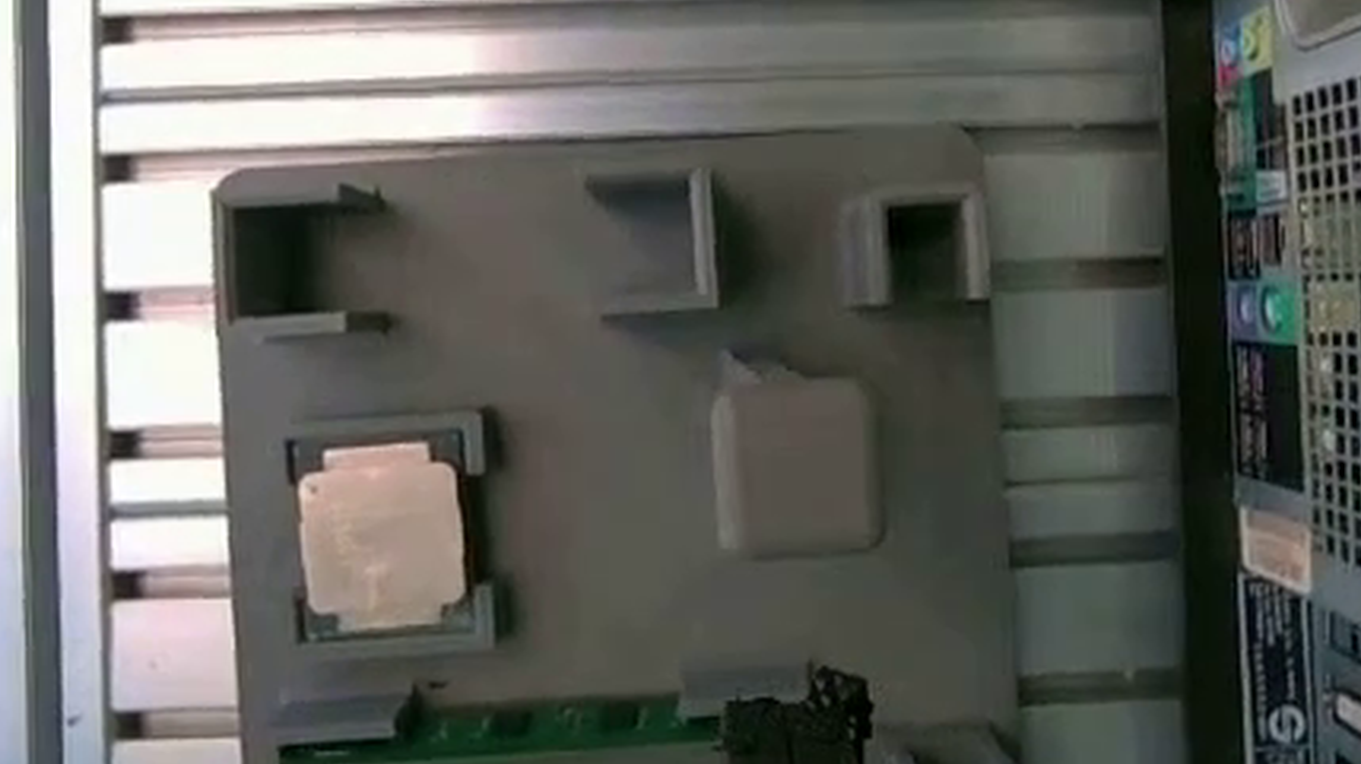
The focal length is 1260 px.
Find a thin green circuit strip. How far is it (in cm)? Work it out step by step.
Location: (617, 721)
Edges: (295, 747), (681, 718)
Apparent size = sqrt((681 - 295)**2 + (747 - 718)**2) = 387 px
Real size ~ 10.2 cm
Depth = focal length * real size / apparent size = 1260 * 10.2 / 387 = 33.2 cm
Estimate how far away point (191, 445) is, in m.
0.360
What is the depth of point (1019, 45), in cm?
36.5
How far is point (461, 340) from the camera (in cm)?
35.4
